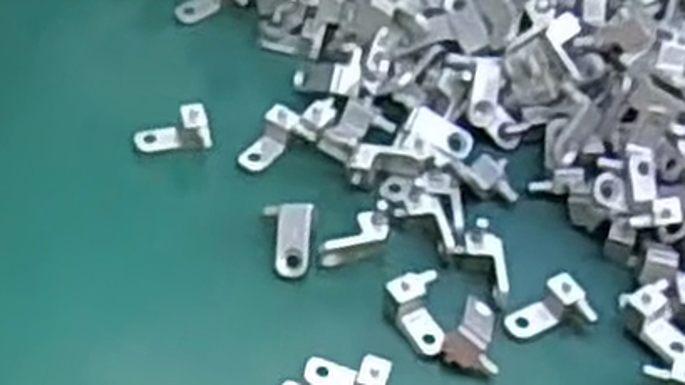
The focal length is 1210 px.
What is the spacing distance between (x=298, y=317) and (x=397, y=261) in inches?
1.45

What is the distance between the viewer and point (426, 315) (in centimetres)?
35.5

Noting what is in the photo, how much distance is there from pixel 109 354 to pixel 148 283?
2.7cm

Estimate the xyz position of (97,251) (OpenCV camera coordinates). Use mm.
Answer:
(-75, 18, 365)

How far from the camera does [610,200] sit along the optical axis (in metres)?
0.381

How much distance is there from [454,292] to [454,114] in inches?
2.77

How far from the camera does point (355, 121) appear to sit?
1.312 ft

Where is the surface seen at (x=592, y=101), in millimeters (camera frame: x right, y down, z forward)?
(81, -29, 397)

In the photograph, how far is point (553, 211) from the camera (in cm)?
39.2

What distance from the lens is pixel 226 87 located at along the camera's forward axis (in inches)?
16.26

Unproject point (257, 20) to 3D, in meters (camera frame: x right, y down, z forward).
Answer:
(-0.031, -0.061, 0.433)

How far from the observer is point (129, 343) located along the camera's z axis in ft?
1.135

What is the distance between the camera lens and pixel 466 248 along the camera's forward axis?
14.53 inches

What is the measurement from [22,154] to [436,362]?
0.487ft

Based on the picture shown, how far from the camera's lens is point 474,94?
40.1 centimetres

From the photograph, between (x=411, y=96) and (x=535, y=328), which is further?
(x=411, y=96)

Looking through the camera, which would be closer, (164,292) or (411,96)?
(164,292)

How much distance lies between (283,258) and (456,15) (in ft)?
0.360

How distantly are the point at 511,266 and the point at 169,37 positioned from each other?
0.489ft

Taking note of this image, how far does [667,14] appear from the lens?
413 millimetres
